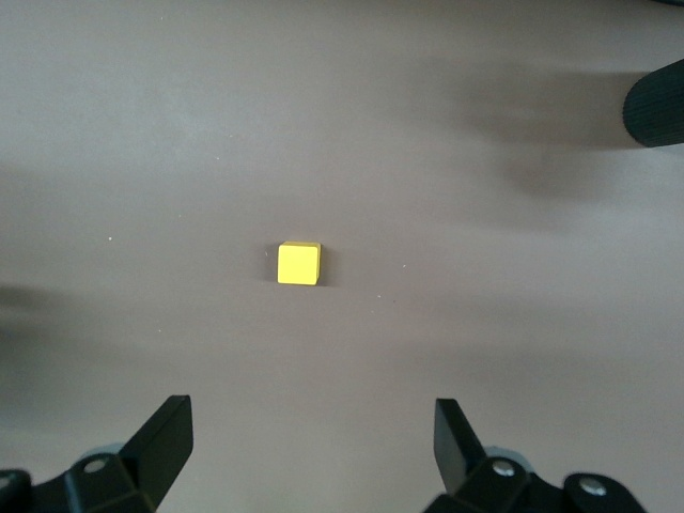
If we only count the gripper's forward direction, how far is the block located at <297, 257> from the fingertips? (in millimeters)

around 364 millimeters

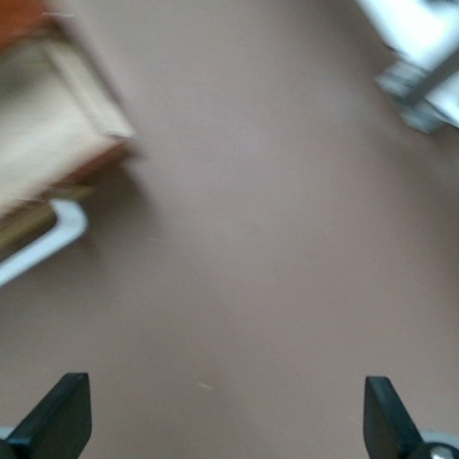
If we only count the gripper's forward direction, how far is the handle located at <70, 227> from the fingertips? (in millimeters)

around 277 millimeters

